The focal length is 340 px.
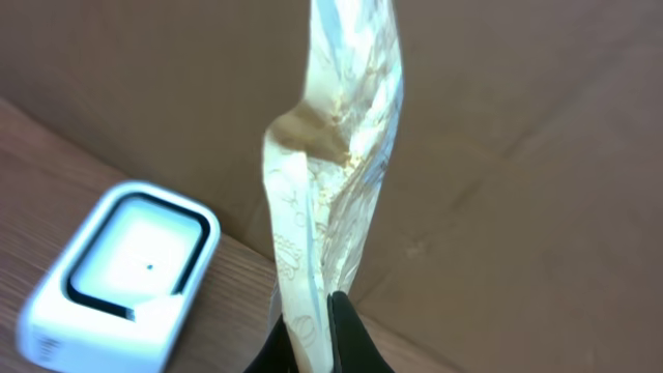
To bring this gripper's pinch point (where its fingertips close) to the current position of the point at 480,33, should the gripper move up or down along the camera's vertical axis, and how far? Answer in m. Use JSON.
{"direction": "up", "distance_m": 0.124}

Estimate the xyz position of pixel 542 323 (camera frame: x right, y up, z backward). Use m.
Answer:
(0.197, -0.128, -0.307)

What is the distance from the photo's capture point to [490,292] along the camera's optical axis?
12.02 inches

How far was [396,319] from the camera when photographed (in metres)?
0.370

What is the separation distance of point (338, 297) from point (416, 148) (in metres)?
0.185

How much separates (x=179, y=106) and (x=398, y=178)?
20.3 cm

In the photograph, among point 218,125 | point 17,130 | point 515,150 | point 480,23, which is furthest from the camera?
point 17,130

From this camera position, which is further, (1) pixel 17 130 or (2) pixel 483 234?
(1) pixel 17 130

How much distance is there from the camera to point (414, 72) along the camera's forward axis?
8.63 inches

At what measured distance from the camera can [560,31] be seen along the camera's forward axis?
0.183 m

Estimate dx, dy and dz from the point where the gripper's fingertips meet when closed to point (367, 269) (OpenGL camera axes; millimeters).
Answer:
(39, -50, -244)

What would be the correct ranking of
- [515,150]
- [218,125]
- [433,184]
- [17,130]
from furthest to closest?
1. [17,130]
2. [218,125]
3. [433,184]
4. [515,150]

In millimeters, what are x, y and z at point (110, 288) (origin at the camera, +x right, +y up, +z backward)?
(-144, -68, -220)

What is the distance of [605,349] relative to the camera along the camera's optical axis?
301 millimetres

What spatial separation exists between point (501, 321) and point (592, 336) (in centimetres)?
7.2

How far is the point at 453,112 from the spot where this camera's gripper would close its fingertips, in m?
0.177

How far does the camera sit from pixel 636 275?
0.251 metres

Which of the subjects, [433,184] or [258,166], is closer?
[433,184]

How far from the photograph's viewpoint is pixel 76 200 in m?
0.321

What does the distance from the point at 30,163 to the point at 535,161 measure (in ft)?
1.464

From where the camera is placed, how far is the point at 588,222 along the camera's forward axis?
9.43 inches

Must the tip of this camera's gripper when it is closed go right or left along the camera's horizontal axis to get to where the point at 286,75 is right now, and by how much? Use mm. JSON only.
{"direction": "left", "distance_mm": 31}

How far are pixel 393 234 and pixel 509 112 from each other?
0.140 meters

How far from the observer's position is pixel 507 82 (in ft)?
0.674

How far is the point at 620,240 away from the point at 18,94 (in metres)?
0.583

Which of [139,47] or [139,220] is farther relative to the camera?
[139,47]

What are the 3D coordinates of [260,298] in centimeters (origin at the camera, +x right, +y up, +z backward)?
(-6.8, -11.3, -33.3)
